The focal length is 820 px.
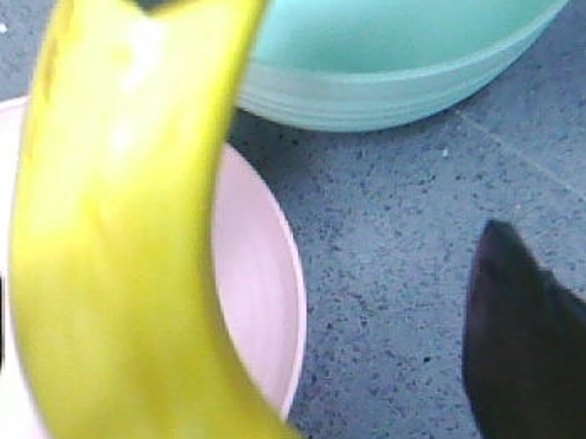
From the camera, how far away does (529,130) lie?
1.250ft

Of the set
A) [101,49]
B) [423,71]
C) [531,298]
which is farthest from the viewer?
[423,71]

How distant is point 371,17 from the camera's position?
1.296 feet

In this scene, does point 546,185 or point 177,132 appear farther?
point 546,185

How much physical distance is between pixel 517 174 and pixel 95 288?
0.263 metres

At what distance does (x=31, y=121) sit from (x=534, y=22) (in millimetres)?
195

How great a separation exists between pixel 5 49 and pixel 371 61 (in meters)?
0.180

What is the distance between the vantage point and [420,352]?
1.106 feet

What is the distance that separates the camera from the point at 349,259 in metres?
0.353

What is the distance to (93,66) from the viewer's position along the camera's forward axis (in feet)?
0.463

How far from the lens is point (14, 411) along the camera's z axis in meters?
0.323

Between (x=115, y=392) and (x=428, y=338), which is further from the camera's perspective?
(x=428, y=338)

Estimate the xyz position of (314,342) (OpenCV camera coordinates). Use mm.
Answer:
(8, 48, 338)

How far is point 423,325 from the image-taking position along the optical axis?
342 millimetres

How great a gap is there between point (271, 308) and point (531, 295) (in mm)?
230

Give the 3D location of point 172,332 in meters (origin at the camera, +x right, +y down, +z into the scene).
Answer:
(-0.022, 0.020, 0.153)

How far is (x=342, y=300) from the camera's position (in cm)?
34.5

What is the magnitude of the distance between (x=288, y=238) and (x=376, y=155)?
0.072 m

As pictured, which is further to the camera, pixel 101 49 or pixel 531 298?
pixel 101 49

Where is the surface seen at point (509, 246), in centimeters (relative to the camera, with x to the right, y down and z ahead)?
(2.8, 0.3, 11.1)

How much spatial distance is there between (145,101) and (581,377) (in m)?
0.083

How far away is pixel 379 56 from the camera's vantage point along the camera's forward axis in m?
0.384

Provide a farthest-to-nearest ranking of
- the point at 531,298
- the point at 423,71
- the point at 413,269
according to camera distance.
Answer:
the point at 413,269 → the point at 423,71 → the point at 531,298
